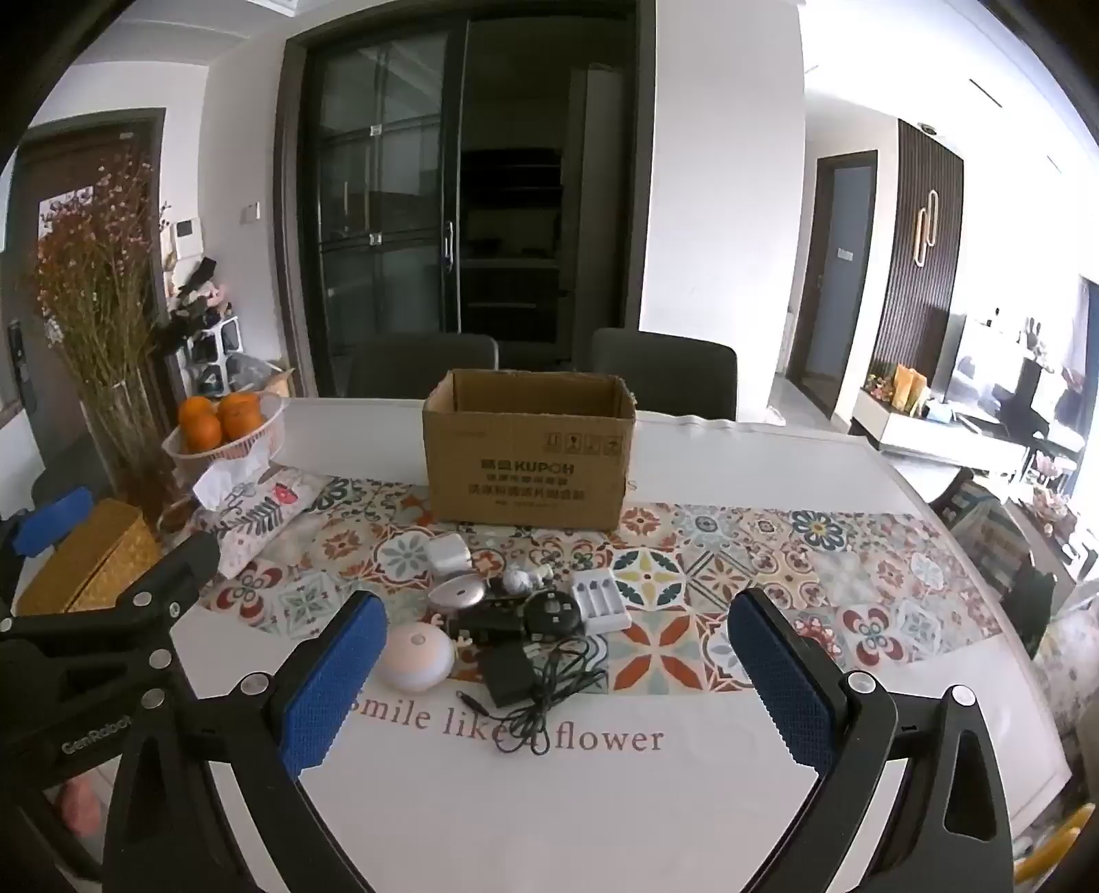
object width the cardboard box at <520, 448> - 22.1 cm
